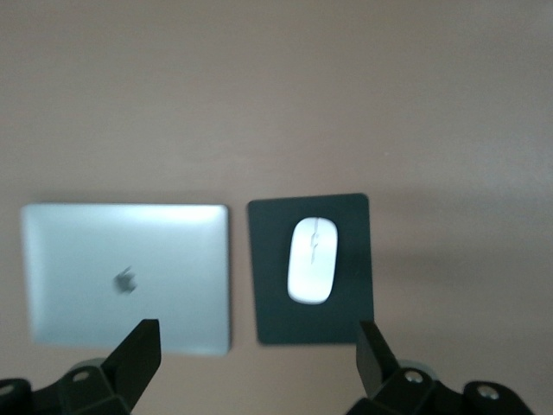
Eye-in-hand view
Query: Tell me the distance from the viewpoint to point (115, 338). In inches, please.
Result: approx. 19.2 inches
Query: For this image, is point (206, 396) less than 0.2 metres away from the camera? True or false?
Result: false
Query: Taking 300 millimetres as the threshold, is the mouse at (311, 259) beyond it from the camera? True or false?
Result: true
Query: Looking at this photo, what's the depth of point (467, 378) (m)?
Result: approx. 0.450 metres
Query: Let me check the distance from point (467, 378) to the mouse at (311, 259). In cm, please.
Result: approx. 27.0 centimetres
